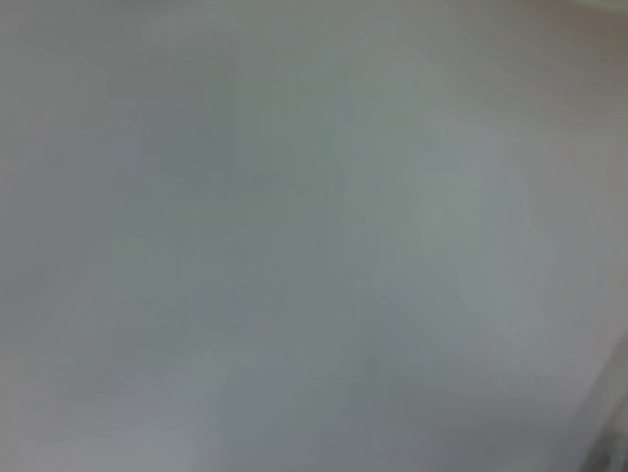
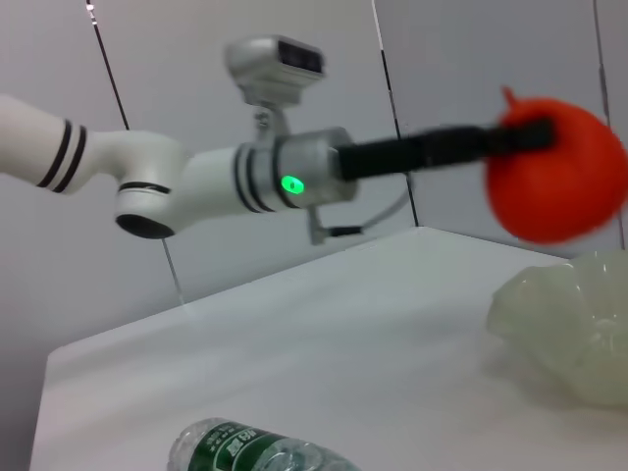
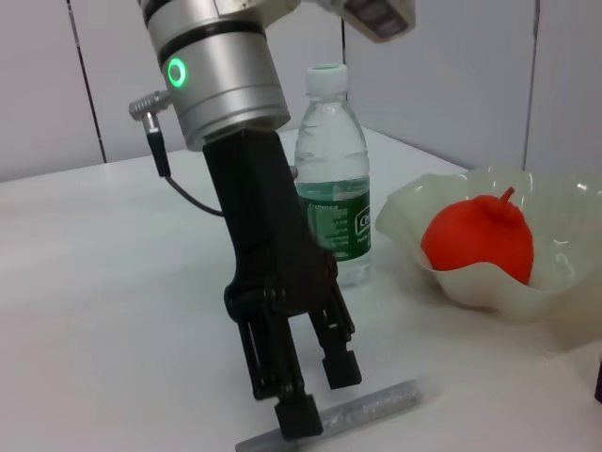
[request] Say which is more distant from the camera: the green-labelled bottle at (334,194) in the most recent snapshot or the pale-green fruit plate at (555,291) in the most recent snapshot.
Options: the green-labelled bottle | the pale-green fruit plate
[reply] the green-labelled bottle
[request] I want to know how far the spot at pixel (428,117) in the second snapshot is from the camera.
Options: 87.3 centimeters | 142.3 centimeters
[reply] 87.3 centimeters
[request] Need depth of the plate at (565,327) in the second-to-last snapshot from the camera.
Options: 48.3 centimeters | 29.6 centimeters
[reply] 48.3 centimeters
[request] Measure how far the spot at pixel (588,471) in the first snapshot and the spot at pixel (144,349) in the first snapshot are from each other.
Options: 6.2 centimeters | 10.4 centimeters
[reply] 10.4 centimeters
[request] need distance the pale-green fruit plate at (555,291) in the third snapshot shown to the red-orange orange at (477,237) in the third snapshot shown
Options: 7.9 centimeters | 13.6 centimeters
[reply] 7.9 centimeters
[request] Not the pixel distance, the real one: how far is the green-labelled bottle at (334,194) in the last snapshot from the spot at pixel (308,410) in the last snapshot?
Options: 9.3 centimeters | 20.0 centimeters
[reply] 20.0 centimeters
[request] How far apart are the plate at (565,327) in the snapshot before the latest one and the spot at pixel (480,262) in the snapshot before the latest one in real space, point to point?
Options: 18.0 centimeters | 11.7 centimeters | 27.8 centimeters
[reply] 27.8 centimeters
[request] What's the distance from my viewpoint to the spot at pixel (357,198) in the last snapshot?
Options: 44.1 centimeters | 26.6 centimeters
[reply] 44.1 centimeters
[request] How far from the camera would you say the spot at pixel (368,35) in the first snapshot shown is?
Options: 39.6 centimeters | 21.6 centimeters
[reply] 21.6 centimeters
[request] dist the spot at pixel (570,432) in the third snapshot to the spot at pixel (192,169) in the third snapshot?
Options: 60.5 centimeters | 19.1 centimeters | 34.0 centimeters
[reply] 60.5 centimeters
